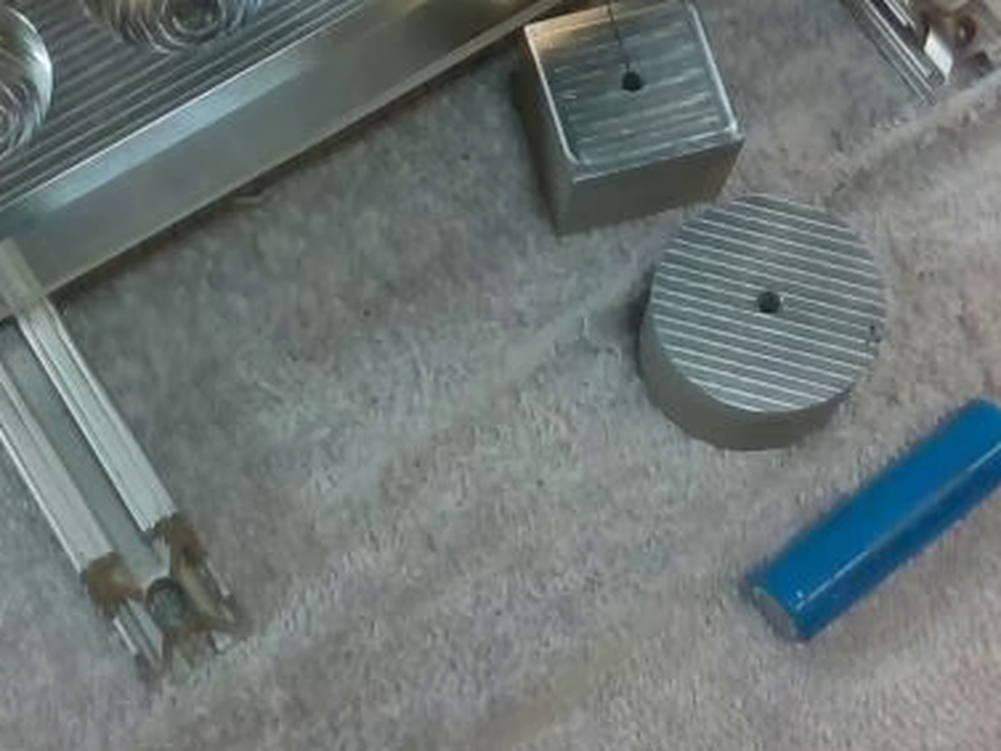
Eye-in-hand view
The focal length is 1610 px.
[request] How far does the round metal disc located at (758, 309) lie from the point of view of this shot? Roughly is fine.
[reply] 34 cm
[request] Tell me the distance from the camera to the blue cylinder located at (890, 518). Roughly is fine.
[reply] 34 cm
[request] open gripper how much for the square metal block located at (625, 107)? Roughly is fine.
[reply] 4 cm
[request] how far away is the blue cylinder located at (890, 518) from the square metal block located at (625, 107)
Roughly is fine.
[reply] 11 cm
